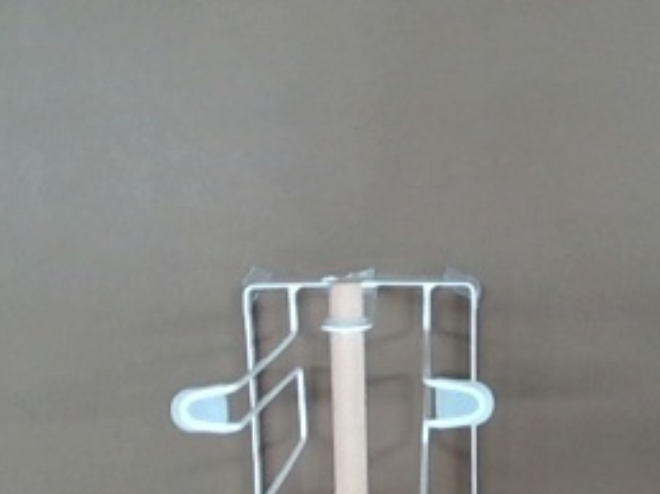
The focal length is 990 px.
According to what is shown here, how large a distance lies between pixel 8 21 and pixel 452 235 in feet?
0.901

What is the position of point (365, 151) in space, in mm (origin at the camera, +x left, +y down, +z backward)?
(-21, -53, -570)

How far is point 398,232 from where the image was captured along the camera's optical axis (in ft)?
1.871

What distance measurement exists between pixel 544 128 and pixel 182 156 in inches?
8.11

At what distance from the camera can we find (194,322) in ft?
1.905

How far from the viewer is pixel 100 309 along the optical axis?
1.916ft

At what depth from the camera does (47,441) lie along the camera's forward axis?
0.590m

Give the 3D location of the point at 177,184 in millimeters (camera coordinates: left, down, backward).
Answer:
(85, -34, -578)

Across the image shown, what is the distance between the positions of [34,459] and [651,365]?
1.207ft

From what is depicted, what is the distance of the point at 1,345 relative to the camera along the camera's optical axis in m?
0.589

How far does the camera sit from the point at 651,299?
562 millimetres

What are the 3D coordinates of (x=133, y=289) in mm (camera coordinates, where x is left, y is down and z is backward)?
(112, 26, -582)

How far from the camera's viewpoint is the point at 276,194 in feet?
1.884

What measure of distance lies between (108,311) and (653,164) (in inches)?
12.81

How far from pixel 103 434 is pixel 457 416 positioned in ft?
0.852

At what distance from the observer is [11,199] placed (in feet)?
1.919

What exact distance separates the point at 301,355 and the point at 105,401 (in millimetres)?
119

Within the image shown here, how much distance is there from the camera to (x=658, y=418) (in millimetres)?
564
